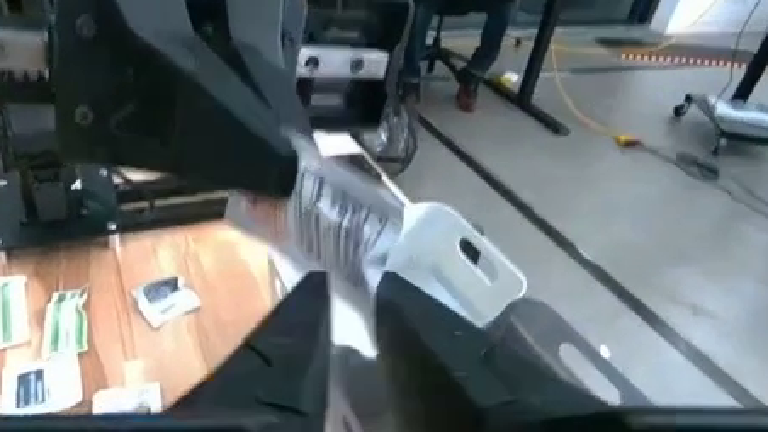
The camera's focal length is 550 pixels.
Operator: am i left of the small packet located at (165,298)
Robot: no
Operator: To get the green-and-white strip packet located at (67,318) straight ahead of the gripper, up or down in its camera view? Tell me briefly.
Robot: Down, in the camera frame.
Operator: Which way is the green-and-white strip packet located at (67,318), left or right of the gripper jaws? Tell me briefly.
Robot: That's left.
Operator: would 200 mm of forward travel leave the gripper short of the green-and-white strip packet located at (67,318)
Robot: yes
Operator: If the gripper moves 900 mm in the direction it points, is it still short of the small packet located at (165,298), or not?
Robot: no
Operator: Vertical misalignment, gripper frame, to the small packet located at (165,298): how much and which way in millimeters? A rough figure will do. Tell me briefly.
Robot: Nudge it 211 mm down.
